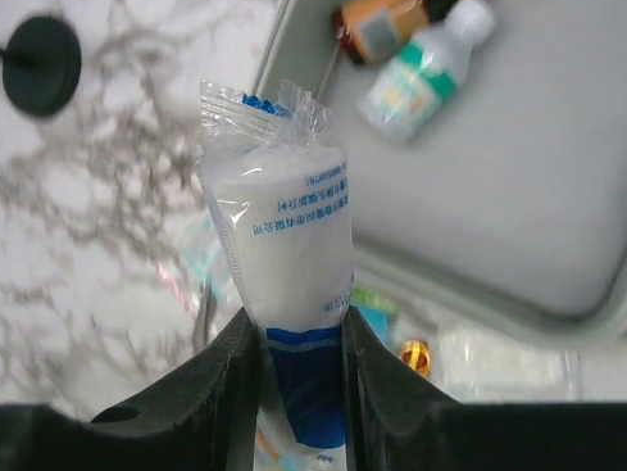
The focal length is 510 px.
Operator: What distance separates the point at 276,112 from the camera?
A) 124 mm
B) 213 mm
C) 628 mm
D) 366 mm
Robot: A)
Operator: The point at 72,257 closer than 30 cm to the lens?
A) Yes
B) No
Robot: B)
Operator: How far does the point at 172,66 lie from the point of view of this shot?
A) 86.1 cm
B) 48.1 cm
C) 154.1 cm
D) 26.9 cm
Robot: B)
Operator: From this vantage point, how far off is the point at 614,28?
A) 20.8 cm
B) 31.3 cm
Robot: B)
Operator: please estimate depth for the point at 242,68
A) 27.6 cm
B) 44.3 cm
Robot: B)
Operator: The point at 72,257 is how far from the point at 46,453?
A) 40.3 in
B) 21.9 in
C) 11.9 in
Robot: B)
